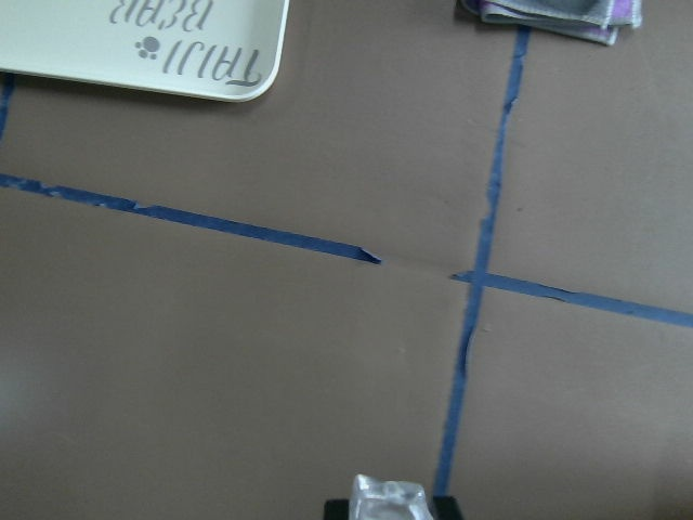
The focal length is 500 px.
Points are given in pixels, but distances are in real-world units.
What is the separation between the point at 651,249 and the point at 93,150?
0.435 meters

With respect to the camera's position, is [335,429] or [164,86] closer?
[335,429]

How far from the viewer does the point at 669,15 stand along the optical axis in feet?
1.267

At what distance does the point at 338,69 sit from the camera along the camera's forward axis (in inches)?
15.52

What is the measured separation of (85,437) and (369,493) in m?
0.306

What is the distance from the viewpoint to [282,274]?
382mm

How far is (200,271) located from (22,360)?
0.154 m

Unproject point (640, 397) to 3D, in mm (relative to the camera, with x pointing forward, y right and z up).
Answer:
(362, 212, -100)

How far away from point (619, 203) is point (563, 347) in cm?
11.6

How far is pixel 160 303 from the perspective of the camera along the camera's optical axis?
1.262 ft

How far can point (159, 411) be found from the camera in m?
0.377

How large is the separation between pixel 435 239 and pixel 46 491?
0.350m

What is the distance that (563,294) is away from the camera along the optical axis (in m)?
0.371

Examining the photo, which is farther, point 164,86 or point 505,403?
point 164,86

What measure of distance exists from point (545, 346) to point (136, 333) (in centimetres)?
30.7

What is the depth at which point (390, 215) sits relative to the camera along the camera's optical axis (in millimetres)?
382

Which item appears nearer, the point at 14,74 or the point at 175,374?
the point at 175,374

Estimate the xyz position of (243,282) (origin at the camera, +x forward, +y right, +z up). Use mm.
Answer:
(383, -80, -18)

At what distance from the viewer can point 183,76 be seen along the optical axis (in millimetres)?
398

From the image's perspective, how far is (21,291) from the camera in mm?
390

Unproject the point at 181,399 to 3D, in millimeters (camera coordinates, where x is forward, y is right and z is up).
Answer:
(377, -125, -106)
